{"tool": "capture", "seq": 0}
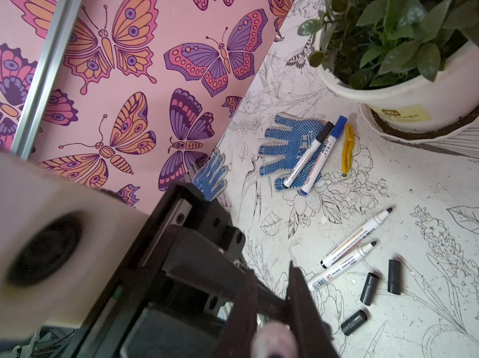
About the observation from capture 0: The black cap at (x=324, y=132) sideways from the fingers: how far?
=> Right by 9 centimetres.
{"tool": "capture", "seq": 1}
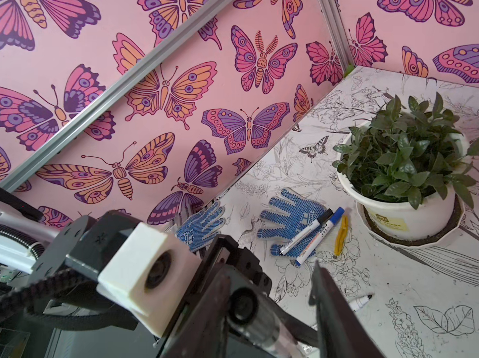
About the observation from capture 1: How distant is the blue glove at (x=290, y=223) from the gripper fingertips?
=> 43 centimetres.
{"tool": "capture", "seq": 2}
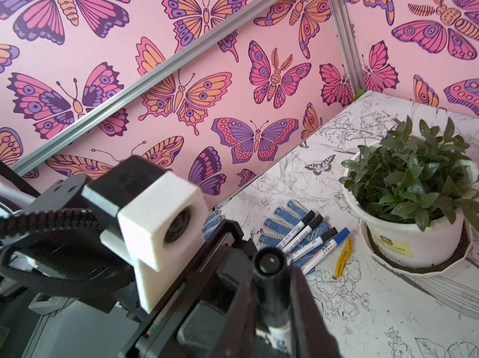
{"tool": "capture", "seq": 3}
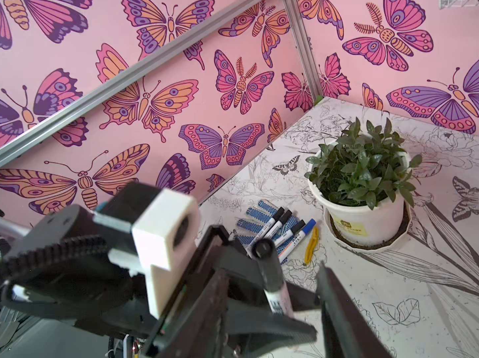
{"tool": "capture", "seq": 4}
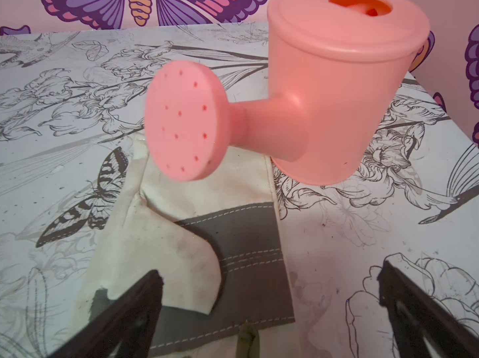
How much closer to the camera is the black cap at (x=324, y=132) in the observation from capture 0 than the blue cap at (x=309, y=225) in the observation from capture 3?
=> 11 centimetres.
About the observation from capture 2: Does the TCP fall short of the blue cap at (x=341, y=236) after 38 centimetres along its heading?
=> No.
